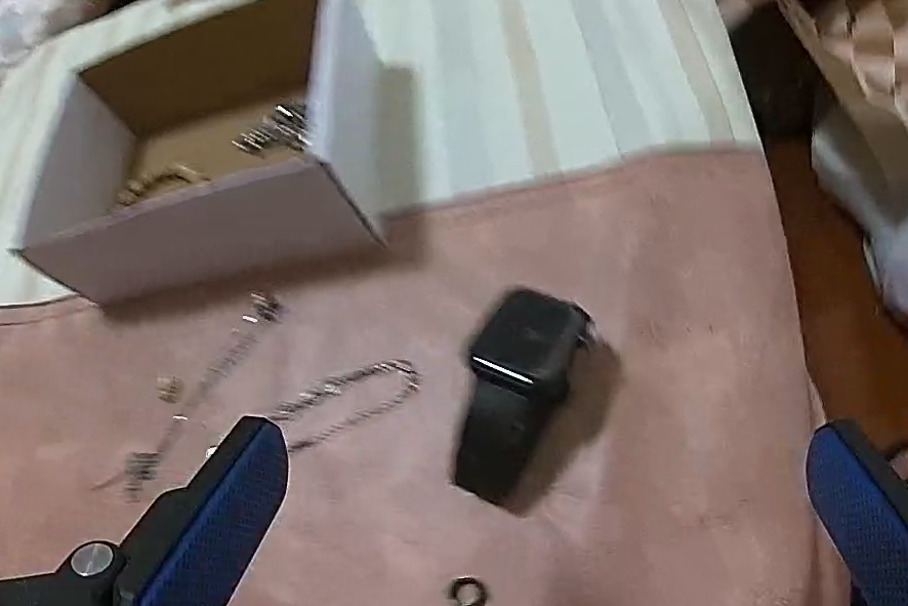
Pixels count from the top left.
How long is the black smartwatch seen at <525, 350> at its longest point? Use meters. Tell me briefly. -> It measures roughly 0.075 meters.
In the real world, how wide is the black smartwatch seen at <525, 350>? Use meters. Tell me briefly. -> Best guess: 0.029 meters.
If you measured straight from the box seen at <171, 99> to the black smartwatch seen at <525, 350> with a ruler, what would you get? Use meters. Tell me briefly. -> Approximately 0.272 meters.
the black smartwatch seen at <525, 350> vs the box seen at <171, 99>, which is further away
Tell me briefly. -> The farther one is the box.
